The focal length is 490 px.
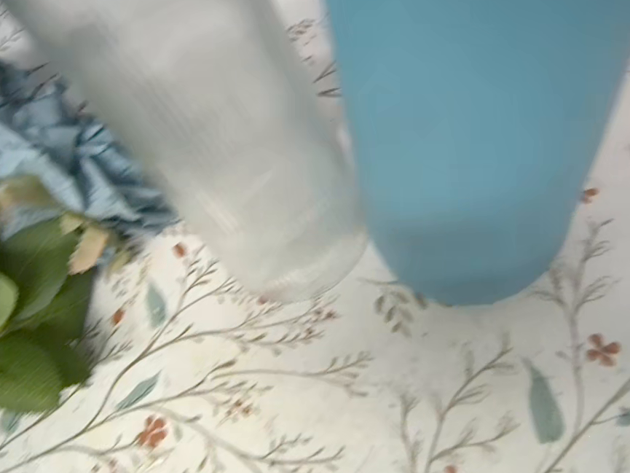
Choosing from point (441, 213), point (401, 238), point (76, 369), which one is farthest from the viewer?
point (76, 369)

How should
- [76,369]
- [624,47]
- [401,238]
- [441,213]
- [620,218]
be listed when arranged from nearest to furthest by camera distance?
[624,47] → [441,213] → [401,238] → [620,218] → [76,369]

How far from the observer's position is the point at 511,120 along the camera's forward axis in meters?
0.119

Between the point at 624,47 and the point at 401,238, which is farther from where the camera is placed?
the point at 401,238

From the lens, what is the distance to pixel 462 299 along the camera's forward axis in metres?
0.229

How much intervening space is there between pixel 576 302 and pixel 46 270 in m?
0.265

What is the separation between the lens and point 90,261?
265mm

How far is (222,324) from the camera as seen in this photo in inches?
10.72

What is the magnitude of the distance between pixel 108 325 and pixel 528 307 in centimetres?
23.3

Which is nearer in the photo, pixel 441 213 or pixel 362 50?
pixel 362 50

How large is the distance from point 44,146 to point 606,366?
10.97 inches

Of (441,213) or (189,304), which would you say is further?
(189,304)

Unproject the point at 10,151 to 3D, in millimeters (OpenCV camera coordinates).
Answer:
(-148, -38, 245)

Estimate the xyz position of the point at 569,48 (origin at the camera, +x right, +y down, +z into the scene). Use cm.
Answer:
(5.4, -3.7, 10.2)

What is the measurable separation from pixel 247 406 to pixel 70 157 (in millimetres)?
146

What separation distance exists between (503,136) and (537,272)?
116 mm

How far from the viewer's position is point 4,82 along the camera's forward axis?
1.000ft

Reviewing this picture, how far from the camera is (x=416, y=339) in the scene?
24.2cm

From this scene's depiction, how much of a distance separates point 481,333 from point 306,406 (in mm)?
92

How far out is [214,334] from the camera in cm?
27.2

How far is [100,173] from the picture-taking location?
24.3 centimetres

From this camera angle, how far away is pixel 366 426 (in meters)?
0.232

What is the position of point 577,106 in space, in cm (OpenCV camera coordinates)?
(6.5, -3.0, 12.0)
